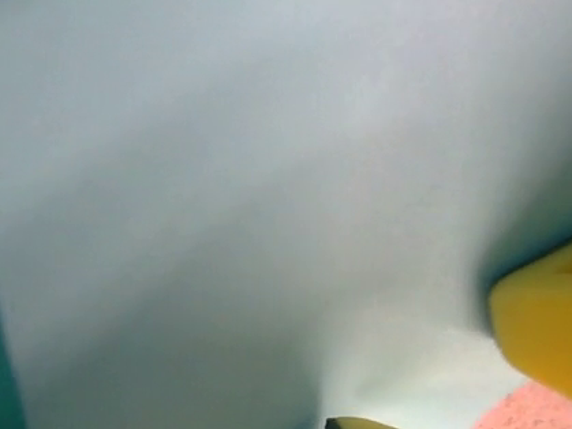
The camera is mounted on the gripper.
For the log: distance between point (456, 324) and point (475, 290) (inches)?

0.3

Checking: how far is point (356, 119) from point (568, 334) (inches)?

1.7

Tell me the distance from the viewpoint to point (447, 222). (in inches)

3.2

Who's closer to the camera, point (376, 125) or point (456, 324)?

point (376, 125)

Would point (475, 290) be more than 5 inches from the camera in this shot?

No

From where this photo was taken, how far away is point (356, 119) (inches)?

2.6

